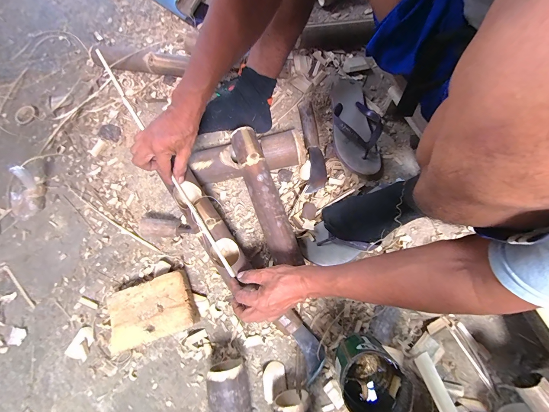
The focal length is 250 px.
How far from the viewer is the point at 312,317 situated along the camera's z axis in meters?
0.504

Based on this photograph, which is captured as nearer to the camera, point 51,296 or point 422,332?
point 422,332

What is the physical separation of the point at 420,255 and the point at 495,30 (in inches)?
9.84

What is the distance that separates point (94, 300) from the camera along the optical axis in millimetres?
536

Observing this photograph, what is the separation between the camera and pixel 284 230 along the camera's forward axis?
0.493 m

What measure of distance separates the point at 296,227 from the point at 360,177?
197 millimetres

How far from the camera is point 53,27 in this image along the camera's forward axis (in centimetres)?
75.3

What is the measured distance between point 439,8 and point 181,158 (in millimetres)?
461

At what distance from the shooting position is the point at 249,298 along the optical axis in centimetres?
40.9

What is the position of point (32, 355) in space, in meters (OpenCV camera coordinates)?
(-0.495, 0.305, 0.508)

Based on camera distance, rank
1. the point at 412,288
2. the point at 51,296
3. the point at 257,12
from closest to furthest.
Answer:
the point at 412,288 < the point at 257,12 < the point at 51,296

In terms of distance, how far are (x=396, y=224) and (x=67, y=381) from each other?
2.377ft

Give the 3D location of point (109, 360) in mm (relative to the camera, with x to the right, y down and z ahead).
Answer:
(-330, 309, 497)

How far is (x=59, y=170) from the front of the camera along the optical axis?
62.8cm

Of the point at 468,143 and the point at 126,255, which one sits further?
the point at 126,255

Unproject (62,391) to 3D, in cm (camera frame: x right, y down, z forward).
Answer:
(-41.6, 36.4, 48.8)

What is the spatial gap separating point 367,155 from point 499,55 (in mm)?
475

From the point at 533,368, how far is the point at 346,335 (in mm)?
342

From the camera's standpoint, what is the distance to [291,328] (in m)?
0.478

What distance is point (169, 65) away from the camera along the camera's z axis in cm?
62.5

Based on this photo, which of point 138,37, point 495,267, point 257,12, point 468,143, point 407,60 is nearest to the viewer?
point 468,143

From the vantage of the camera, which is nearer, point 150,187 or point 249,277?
point 249,277

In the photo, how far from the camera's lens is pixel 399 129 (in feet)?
2.003
